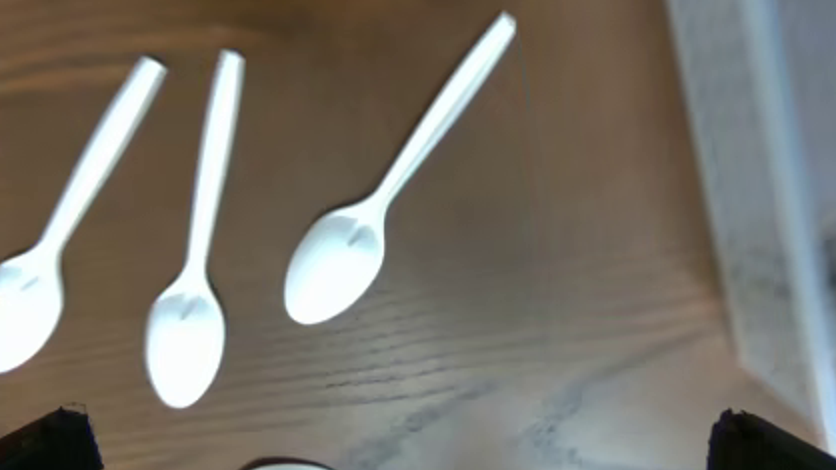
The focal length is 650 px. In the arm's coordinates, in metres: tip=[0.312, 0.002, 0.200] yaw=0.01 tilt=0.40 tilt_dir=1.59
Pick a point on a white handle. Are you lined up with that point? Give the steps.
White handle: at (135, 97)
Where the gripper would land: (394, 262)
Error right in the picture ~ -0.120 m
Error up in the picture ~ 0.075 m
Picture right, in the arm's axes = (cos(yaw), sin(yaw)) = (cos(0.01), sin(0.01)) = (1.000, 0.010)
Picture up, in the arm's axes = (-sin(yaw), cos(yaw)) = (-0.010, 1.000)
Move = error right * picture right + error up * picture up = -0.120 * (1.000, 0.010) + 0.075 * (-0.010, 1.000) = (-0.121, 0.074) m
Target = tip + move = (0.312, 0.002) + (-0.121, 0.074) = (0.191, 0.076) m
Distance to move = sqrt((-0.121)**2 + 0.074**2) = 0.142 m
Lined up (within 0.02 m)? 0.142 >= 0.02, so no
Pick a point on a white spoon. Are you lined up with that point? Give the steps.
White spoon: at (19, 299)
Where the gripper would land: (394, 262)
Error right in the picture ~ -0.177 m
Error up in the picture ~ -0.019 m
Picture right, in the arm's axes = (cos(yaw), sin(yaw)) = (cos(0.01), sin(0.01)) = (1.000, 0.010)
Picture up, in the arm's axes = (-sin(yaw), cos(yaw)) = (-0.010, 1.000)
Move = error right * picture right + error up * picture up = -0.177 * (1.000, 0.010) + (-0.019) * (-0.010, 1.000) = (-0.177, -0.021) m
Target = tip + move = (0.312, 0.002) + (-0.177, -0.021) = (0.135, -0.019) m
Distance to move = sqrt((-0.177)**2 + (-0.021)**2) = 0.178 m
Lined up (within 0.02 m)? 0.178 >= 0.02, so no
